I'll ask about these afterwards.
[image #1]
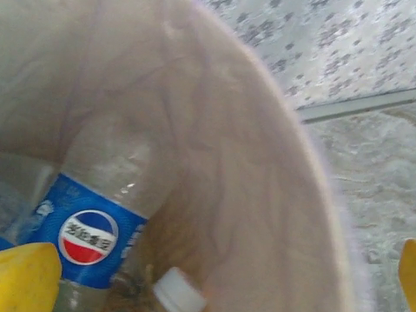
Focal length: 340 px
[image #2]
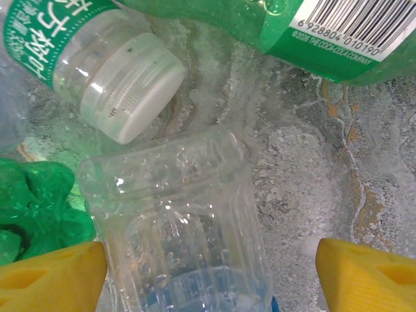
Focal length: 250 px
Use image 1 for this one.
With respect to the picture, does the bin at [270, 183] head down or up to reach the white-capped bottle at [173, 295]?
Down.
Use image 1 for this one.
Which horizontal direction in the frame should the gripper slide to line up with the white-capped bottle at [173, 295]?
Left.
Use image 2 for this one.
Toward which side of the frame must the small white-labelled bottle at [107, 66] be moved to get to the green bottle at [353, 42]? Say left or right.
Right.
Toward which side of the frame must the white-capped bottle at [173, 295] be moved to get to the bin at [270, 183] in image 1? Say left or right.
Right.
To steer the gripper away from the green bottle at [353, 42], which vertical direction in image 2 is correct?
Down.
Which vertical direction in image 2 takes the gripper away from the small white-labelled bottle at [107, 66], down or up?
Down.
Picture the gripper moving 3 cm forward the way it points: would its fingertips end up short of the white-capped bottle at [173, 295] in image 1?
Yep.
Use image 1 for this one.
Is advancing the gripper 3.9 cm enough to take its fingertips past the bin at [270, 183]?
Nope.
